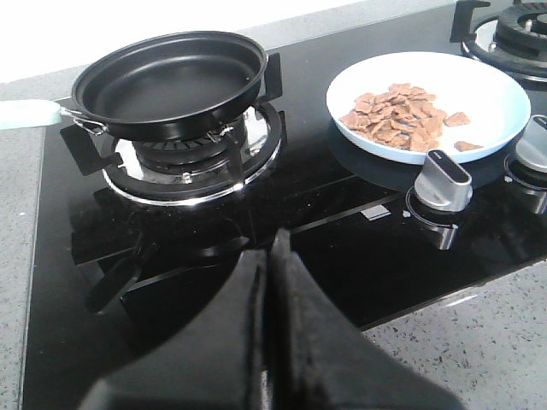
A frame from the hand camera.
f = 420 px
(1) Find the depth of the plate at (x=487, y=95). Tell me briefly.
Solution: The plate at (x=487, y=95) sits about 42.7 cm away.
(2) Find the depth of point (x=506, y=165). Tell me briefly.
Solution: Point (x=506, y=165) sits about 35.8 cm away.
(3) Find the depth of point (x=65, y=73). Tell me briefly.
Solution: Point (x=65, y=73) sits about 58.7 cm away.
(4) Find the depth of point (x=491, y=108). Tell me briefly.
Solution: Point (x=491, y=108) sits about 41.4 cm away.
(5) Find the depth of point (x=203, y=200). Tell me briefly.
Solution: Point (x=203, y=200) sits about 35.6 cm away.
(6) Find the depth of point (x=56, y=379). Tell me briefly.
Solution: Point (x=56, y=379) sits about 26.0 cm away.
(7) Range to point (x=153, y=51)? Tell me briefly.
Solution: 42.0 cm, roughly.
